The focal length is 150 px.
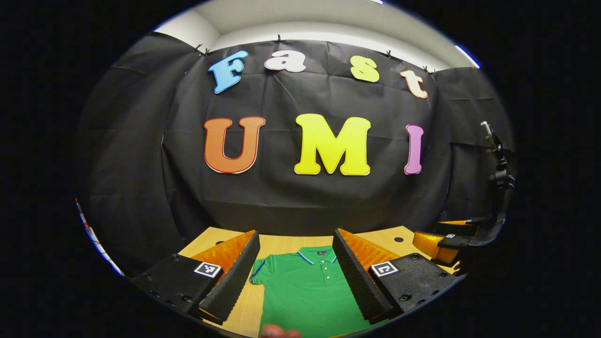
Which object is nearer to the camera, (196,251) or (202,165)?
(196,251)

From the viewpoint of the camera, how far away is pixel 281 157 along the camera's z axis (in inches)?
23.64

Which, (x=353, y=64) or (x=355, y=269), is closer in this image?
(x=355, y=269)

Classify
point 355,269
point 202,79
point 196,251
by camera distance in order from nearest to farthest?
point 355,269 → point 196,251 → point 202,79

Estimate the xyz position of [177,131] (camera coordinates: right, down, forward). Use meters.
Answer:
(-0.579, -0.221, 0.514)

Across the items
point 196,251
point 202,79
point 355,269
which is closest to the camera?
point 355,269

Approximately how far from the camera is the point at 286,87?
55.7cm

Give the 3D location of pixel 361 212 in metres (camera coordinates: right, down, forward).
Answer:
(0.290, 0.209, 0.630)

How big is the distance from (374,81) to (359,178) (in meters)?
0.569

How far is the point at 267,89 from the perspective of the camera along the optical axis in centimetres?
56.1

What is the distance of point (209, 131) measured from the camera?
0.578 metres

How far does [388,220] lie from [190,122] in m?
1.133

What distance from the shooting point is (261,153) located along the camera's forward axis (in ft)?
1.961

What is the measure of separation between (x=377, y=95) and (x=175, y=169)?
1061 mm

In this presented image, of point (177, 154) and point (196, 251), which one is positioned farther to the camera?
point (177, 154)

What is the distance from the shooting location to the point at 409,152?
584 mm

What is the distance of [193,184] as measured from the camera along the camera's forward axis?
58.2cm

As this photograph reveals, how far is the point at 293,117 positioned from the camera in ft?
1.922

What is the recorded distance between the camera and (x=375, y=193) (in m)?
0.615

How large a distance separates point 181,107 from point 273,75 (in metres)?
0.482

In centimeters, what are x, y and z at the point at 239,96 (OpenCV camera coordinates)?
(-26.9, -39.0, 56.3)

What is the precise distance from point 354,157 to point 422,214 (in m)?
0.629

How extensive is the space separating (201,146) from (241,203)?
354mm
